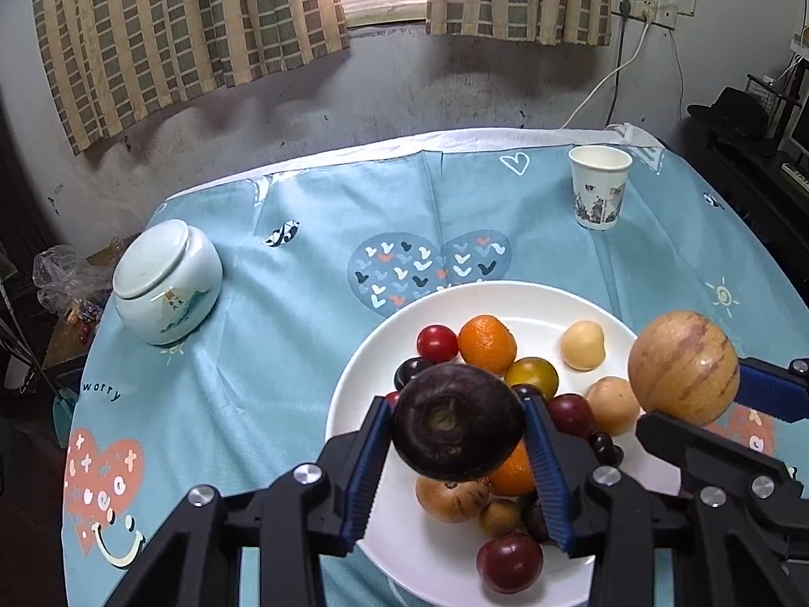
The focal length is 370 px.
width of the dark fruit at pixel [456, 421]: 40 mm
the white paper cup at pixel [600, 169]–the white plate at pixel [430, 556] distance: 372 mm
